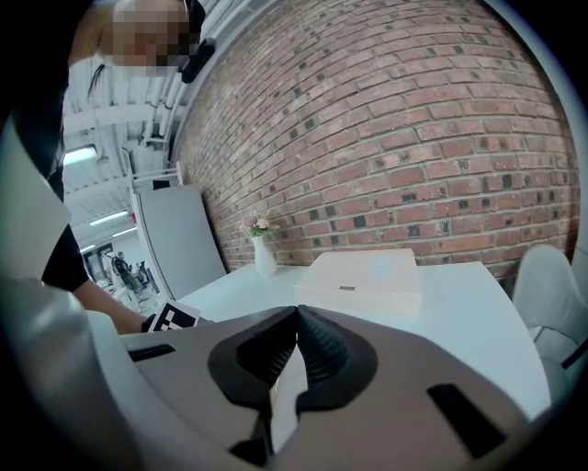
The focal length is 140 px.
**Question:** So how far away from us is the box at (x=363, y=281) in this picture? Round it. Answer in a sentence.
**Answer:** In camera coordinates, the box at (x=363, y=281) has a depth of 32 cm.

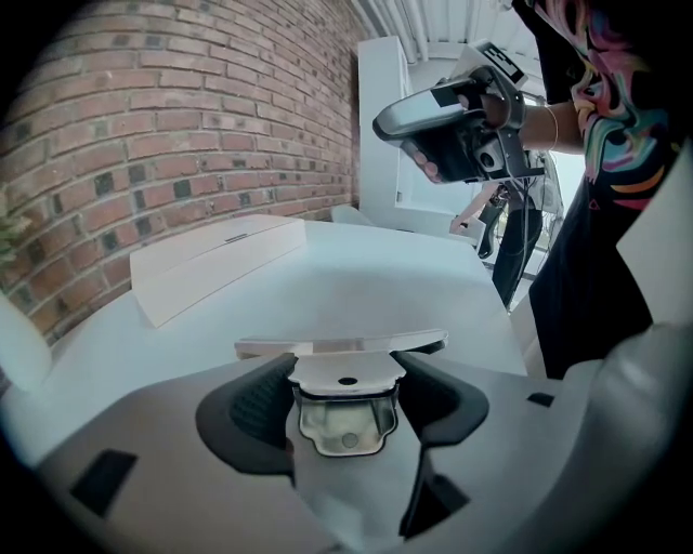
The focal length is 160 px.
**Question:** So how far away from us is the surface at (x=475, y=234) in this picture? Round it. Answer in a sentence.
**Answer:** In camera coordinates, the surface at (x=475, y=234) has a depth of 89 cm.

